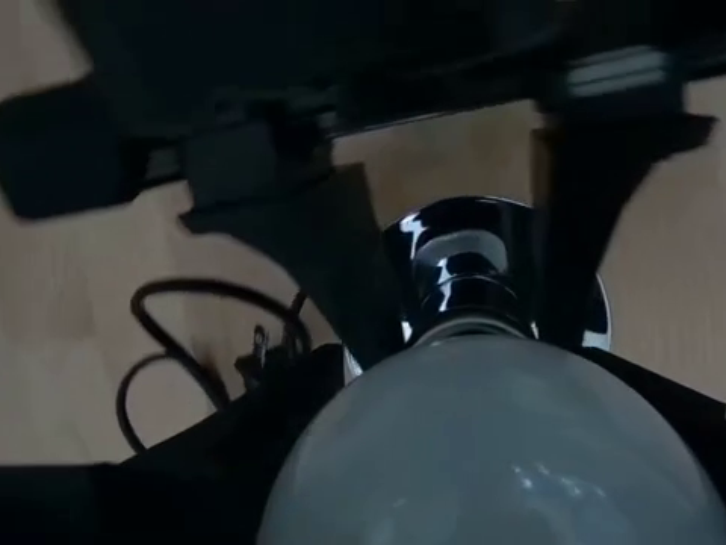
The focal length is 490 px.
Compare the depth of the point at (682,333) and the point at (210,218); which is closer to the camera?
the point at (210,218)
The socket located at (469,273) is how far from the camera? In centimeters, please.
16.5 centimetres
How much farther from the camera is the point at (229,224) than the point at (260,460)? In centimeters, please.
4.6 centimetres
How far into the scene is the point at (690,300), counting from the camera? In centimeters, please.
18.4 centimetres
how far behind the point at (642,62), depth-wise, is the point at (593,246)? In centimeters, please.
2.2 centimetres
